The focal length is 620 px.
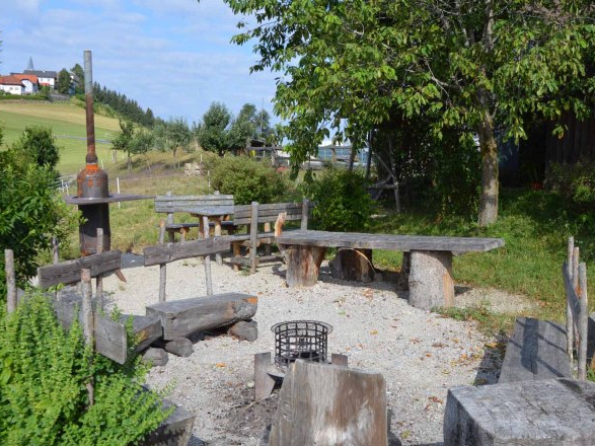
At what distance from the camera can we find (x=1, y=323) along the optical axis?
430 cm

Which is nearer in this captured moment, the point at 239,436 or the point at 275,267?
the point at 239,436

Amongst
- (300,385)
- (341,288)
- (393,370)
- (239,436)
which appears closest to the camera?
(300,385)

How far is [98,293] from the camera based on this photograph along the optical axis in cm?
638

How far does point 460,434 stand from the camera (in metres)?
3.27

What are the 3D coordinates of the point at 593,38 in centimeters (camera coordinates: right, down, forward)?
(490, -306, 1004)

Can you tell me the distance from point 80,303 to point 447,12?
28.0 ft

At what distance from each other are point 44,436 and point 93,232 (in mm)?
6774

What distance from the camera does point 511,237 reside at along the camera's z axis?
1179cm

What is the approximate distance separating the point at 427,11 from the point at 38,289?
8244mm

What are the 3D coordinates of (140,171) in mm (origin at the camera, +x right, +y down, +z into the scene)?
(-9830, -3214, 39802)

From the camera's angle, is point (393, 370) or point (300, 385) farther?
point (393, 370)

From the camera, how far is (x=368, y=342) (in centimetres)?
753

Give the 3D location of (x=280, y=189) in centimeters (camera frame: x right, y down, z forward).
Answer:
(-41, -81, 1494)

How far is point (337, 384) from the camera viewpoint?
2.89m

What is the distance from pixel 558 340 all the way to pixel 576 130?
10.8m

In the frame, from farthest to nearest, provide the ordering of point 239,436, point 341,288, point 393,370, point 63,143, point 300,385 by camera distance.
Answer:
point 63,143
point 341,288
point 393,370
point 239,436
point 300,385

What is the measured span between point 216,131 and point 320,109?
2779 cm

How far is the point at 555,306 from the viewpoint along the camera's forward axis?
27.9 ft

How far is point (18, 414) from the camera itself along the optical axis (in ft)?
12.0

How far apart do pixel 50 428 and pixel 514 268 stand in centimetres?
845

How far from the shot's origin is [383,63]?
9577 mm
